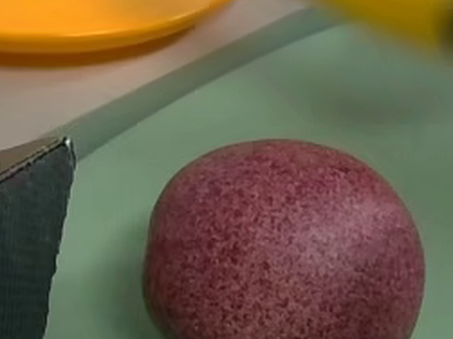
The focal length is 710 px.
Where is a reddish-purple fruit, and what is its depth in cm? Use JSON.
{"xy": [282, 267], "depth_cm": 14.2}
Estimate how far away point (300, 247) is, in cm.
14.4
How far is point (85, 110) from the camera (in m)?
0.259
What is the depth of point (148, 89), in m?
0.275
